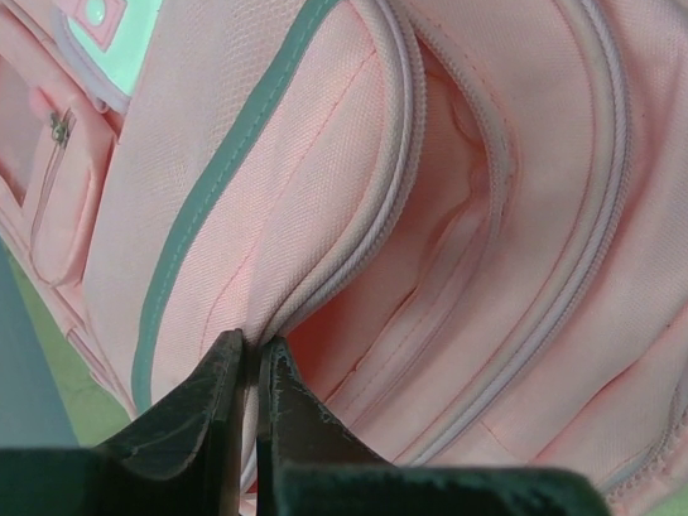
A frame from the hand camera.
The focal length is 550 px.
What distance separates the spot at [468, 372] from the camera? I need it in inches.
7.1 inches

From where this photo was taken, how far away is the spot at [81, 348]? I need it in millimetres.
308 millimetres

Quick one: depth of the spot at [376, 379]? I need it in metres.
0.187 metres

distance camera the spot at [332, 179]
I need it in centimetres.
12.4 centimetres

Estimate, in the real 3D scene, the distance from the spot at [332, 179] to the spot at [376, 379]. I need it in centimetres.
8.8 centimetres

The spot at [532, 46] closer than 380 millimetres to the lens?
yes

